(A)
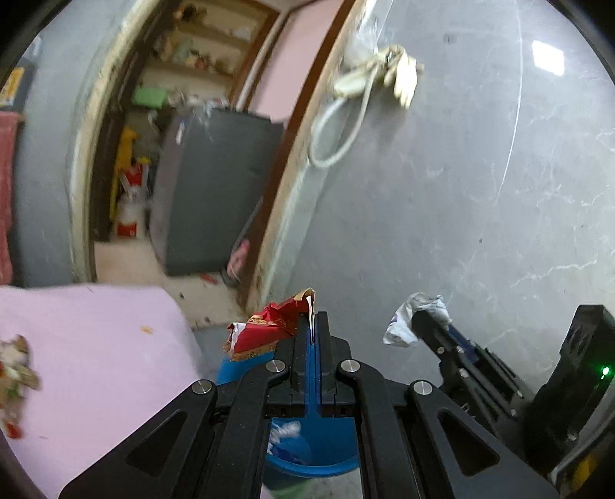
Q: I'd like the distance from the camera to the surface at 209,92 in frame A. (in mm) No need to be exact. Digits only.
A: 1408
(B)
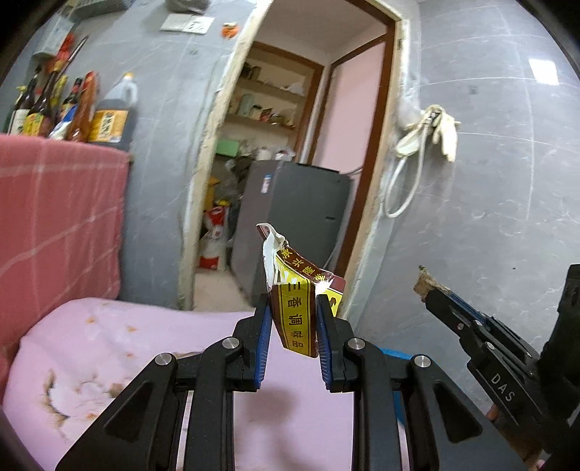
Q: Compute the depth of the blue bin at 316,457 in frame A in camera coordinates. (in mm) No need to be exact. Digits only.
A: 394
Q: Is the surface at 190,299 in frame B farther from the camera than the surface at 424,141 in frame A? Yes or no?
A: yes
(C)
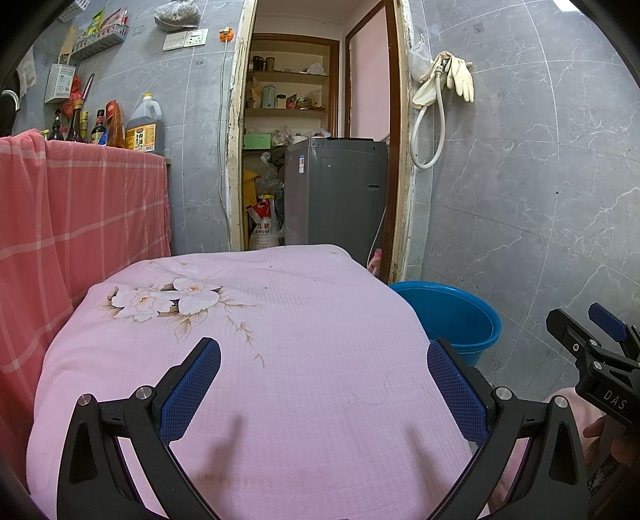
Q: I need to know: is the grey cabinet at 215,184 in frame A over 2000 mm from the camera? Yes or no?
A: no
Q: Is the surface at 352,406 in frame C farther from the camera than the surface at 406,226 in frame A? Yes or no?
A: no
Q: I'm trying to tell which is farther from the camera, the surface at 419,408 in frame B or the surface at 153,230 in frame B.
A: surface at 153,230 in frame B
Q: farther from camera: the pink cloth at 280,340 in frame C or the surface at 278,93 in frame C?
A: surface at 278,93 in frame C
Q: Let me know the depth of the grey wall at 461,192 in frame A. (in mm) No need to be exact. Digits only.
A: 516
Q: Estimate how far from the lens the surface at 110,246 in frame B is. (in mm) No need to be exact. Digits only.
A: 435
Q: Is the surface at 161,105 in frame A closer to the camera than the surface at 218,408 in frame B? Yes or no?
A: no
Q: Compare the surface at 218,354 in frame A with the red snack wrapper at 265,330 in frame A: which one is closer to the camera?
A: red snack wrapper at 265,330 in frame A
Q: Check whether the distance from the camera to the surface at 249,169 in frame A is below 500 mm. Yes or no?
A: no
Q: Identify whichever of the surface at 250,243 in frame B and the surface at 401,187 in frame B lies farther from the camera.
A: surface at 250,243 in frame B
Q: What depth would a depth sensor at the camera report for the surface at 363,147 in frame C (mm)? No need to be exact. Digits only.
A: 1228
